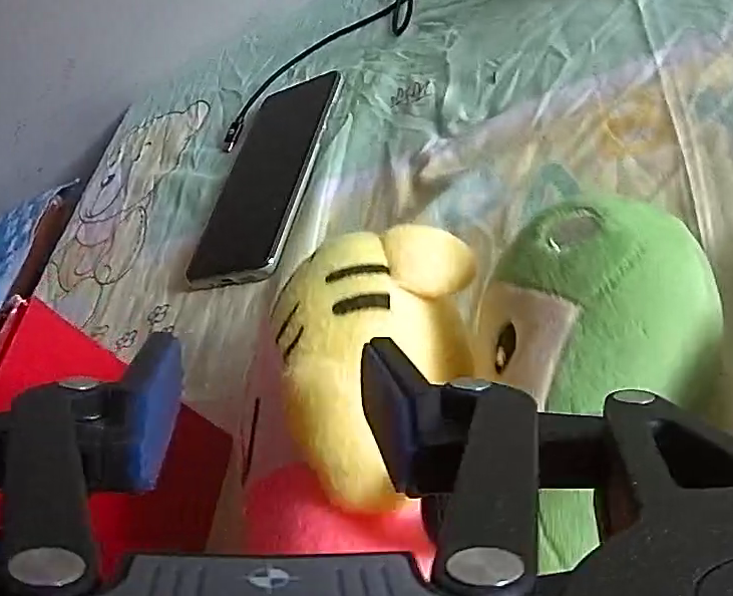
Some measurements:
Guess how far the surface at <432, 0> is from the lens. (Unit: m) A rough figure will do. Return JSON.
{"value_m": 0.50}
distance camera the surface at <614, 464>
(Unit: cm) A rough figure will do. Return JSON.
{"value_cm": 8}
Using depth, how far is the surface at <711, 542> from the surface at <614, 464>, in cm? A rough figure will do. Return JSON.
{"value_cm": 2}
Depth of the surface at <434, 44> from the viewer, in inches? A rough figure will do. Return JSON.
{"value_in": 18}
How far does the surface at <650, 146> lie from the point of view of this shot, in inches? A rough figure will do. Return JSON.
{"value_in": 12}
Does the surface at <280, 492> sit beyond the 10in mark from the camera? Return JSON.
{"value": false}
